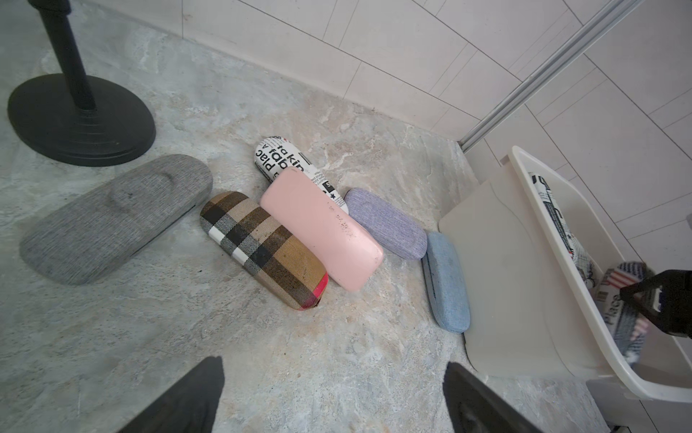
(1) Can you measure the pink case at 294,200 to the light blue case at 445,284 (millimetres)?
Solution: 259 mm
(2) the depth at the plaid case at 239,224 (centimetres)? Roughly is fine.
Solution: The plaid case at 239,224 sits about 26 cm away.
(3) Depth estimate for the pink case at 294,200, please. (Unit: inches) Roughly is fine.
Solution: I'd say 12 in.
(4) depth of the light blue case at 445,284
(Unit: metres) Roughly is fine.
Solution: About 0.37 m from the camera.
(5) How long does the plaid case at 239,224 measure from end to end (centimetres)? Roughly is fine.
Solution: Approximately 16 cm.
